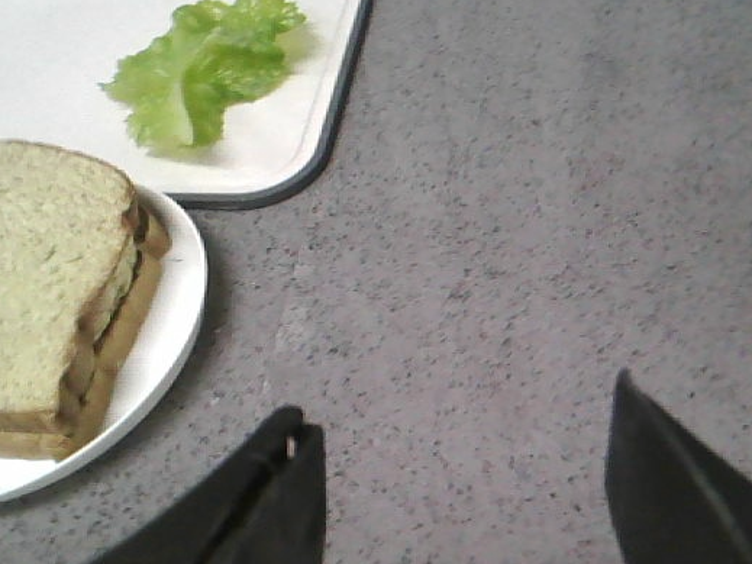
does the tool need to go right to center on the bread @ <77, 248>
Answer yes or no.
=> No.
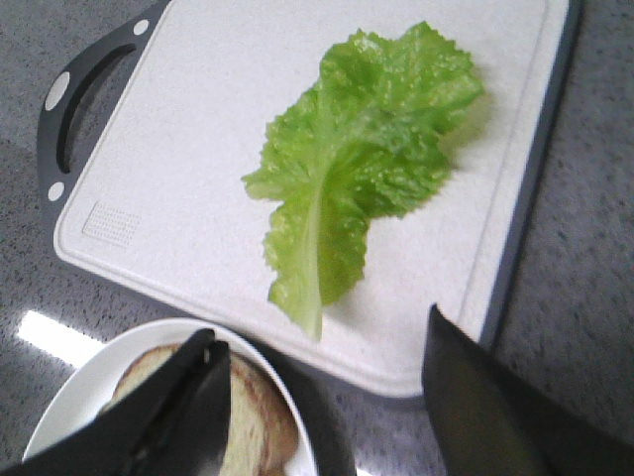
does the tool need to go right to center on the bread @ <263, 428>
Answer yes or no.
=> No.
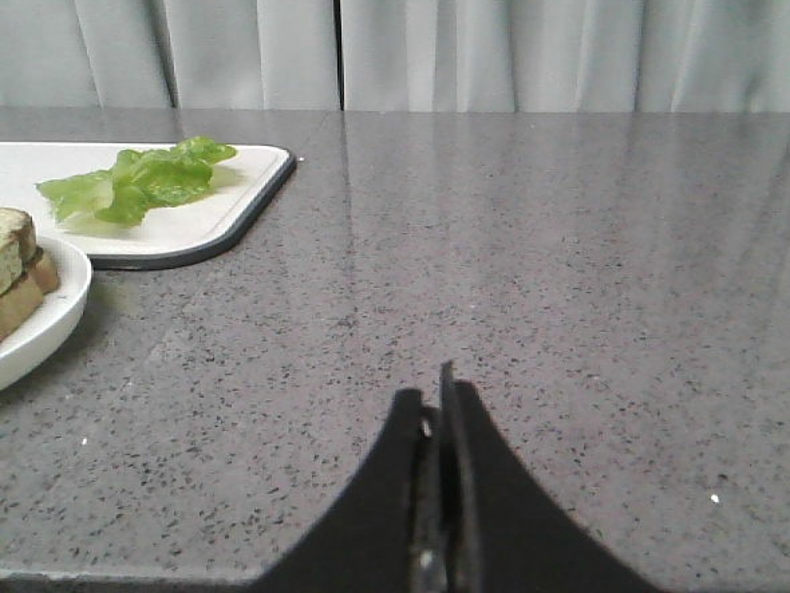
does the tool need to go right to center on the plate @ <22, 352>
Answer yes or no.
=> No.
